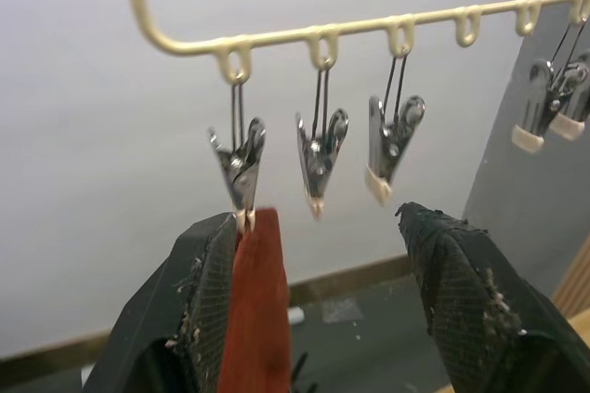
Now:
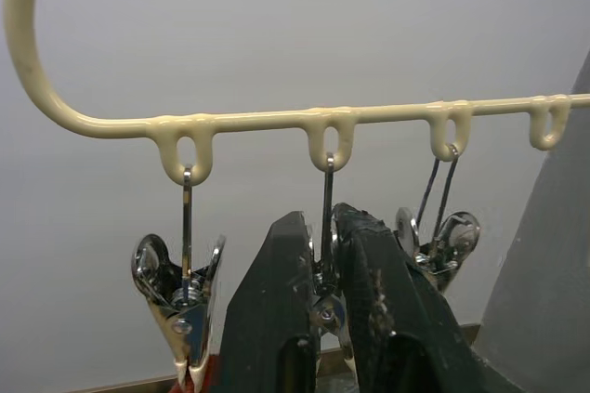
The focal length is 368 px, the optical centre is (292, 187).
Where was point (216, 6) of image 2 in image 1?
out of view
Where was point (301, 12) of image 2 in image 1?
out of view
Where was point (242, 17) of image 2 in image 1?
out of view
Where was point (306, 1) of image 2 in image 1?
out of view
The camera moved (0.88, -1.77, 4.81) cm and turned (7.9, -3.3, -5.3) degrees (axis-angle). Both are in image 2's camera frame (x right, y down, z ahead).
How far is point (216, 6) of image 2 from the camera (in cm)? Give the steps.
Match in image 1: out of view, so can't triangulate
Estimated depth ~ 61.5 cm
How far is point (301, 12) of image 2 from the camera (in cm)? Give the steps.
Match in image 1: out of view, so can't triangulate
Estimated depth ~ 65.1 cm
